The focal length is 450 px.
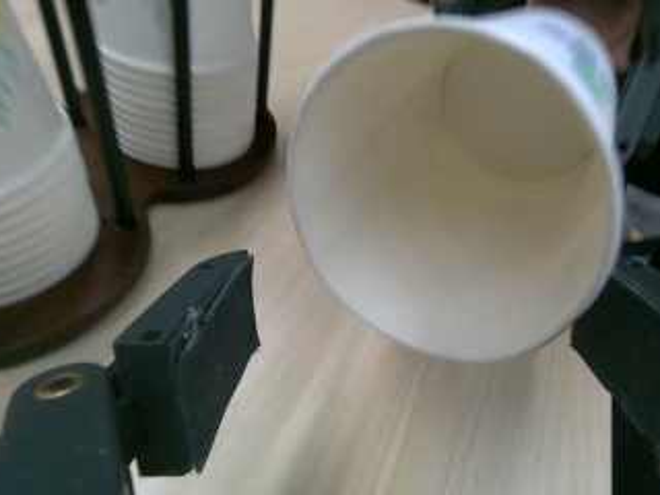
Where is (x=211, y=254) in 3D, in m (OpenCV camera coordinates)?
(-0.052, 0.003, 0.206)

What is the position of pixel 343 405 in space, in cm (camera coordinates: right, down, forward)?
(0.5, 6.0, 16.9)

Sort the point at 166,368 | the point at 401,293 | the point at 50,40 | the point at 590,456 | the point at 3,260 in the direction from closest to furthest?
the point at 166,368, the point at 401,293, the point at 3,260, the point at 590,456, the point at 50,40

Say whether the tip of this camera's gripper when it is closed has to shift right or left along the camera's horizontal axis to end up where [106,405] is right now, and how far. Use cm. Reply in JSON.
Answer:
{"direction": "left", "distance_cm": 5.0}

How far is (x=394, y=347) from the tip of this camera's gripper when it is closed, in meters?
0.087

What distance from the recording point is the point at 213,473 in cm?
14.7

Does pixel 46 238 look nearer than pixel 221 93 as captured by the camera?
Yes

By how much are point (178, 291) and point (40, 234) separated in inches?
3.93

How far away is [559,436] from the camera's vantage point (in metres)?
0.174

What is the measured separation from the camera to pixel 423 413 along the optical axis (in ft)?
0.563

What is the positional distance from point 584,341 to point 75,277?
0.171m

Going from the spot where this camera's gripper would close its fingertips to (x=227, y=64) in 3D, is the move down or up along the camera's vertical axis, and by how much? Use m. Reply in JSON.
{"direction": "up", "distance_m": 0.085}

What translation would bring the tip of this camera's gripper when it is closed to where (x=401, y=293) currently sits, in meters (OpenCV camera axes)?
(-0.001, 0.006, 0.008)

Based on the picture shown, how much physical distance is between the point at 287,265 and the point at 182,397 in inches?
5.58

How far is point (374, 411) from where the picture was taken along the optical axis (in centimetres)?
16.9

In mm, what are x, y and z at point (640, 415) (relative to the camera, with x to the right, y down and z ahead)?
(51, 28, 69)

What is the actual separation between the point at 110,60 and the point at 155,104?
0.073ft

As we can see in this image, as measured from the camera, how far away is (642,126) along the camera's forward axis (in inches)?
4.40

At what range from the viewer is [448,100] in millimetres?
140

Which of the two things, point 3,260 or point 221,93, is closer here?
point 3,260

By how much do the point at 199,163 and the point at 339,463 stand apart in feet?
0.485

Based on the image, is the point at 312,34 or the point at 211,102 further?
the point at 312,34

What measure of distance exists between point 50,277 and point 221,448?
0.281ft

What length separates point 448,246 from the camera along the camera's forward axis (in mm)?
130

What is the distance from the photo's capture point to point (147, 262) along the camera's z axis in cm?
19.7

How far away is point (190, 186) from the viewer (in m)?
0.217

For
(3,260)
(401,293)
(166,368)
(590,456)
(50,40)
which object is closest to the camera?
(166,368)
